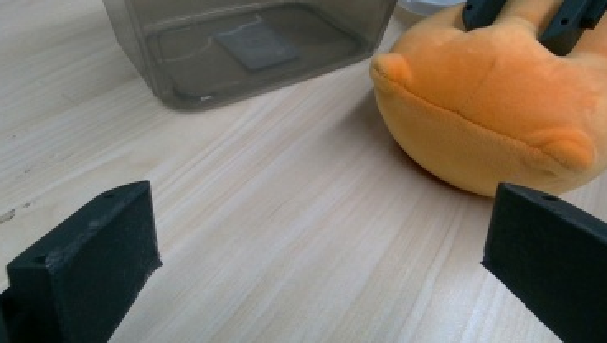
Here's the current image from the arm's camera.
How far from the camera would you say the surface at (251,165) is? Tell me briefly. Around 213mm.
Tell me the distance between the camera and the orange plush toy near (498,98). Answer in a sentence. The depth is 162mm.
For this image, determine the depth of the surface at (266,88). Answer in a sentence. The camera is 259mm from the surface at (266,88).
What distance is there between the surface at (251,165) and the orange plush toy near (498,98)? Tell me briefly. 132mm
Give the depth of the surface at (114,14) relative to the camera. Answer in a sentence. The surface at (114,14) sits about 235mm away.
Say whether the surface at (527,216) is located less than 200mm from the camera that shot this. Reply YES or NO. YES.
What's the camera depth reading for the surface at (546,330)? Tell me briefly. About 164mm.
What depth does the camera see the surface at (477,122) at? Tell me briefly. 169mm, roughly.
